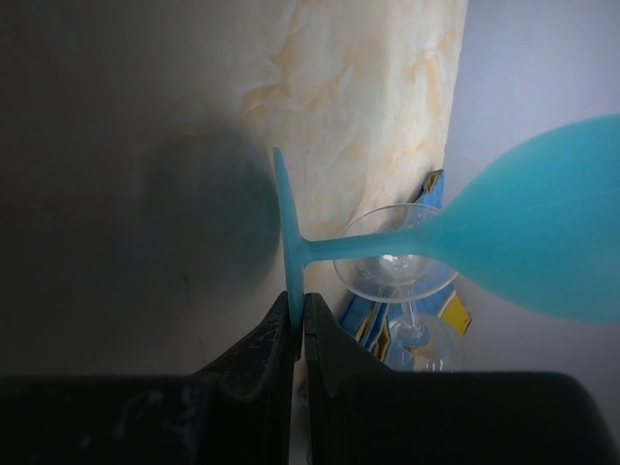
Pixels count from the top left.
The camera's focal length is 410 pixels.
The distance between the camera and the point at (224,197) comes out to fifteen centimetres.
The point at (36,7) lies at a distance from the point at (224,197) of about eight centimetres.
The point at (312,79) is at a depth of eighteen centimetres.
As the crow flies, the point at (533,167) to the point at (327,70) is ten centimetres.
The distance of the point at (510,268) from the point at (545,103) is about twenty-seven centimetres.
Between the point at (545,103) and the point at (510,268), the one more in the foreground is the point at (510,268).
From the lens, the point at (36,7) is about nine centimetres away.
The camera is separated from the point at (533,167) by fourteen centimetres.
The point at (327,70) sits eighteen centimetres from the camera.
